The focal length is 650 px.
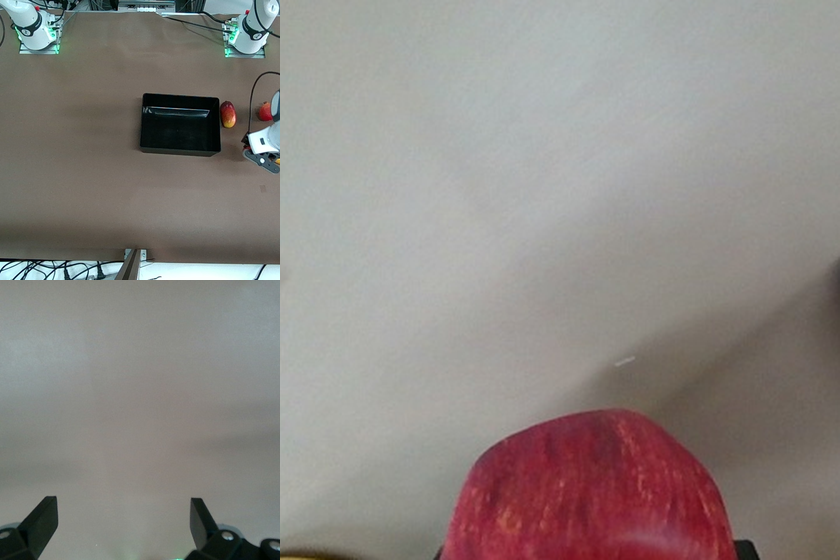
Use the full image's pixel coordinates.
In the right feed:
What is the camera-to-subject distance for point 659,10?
24.7cm

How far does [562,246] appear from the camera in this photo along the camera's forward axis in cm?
26.2

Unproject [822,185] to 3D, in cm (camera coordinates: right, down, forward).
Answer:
(10.5, -3.8, 25.1)

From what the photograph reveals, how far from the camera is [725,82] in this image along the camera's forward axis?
24.8 cm

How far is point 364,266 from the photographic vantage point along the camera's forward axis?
26.9 centimetres

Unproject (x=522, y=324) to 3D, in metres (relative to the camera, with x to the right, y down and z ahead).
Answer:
(-0.015, 0.018, 0.268)

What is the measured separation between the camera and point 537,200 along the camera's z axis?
260 mm

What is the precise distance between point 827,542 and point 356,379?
21.8 centimetres

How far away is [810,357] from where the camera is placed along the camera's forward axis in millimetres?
260

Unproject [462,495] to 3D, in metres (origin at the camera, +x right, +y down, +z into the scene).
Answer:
(-0.020, 0.045, 0.135)

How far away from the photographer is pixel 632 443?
0.13 metres

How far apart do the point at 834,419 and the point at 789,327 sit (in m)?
0.05

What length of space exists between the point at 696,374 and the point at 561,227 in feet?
0.27

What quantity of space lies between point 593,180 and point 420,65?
0.08 meters

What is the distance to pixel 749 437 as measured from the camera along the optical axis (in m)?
0.27

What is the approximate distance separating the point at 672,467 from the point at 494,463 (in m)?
0.04

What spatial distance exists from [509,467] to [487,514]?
12 millimetres

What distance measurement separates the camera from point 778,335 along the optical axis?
0.26m

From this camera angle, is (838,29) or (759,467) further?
(759,467)

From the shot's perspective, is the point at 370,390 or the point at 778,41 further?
the point at 370,390
